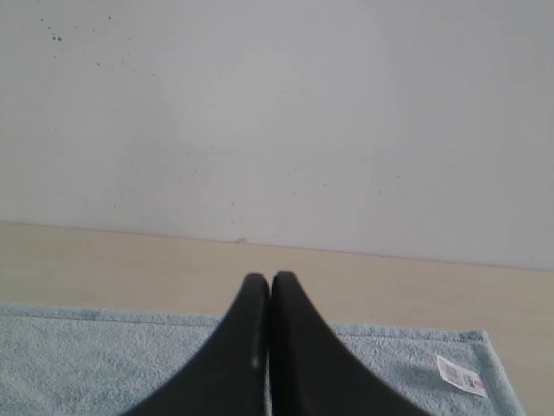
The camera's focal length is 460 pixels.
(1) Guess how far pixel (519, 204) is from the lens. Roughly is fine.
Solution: about 25 in
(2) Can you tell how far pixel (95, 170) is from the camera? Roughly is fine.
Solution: about 29 in
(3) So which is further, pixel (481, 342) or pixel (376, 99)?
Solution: pixel (376, 99)
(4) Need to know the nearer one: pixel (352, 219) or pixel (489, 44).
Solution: pixel (489, 44)
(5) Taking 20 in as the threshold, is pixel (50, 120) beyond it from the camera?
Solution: yes
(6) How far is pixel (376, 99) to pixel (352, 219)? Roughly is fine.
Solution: about 7 in
